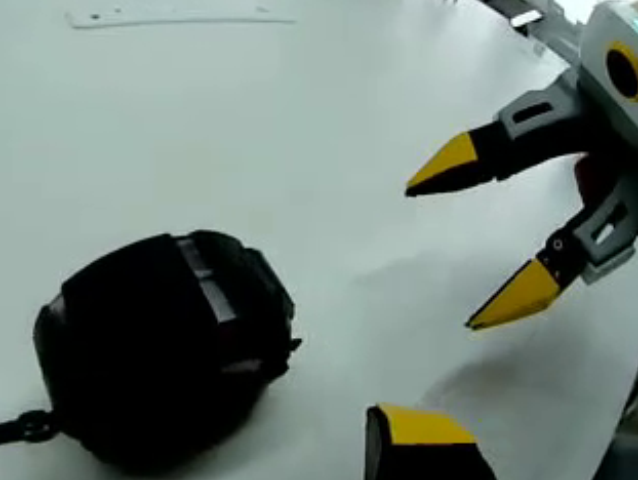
The tape measure seen at (x=169, y=347) is at a depth of 110mm.
Of pixel (x=23, y=35) and pixel (x=200, y=253), the one nearer the lens is pixel (x=200, y=253).
The camera depth at pixel (x=15, y=431) is 131mm.
From the look of it, pixel (x=544, y=167) is 531mm from the camera.
Pixel (x=185, y=21) appears at a camera distance of 452mm.
The range from the camera to pixel (x=485, y=423) is 234mm.
Pixel (x=479, y=362) has a depth from the camera of 263mm.
The segment joining the tape measure seen at (x=169, y=347) and pixel (x=23, y=35) has a length of 413mm.
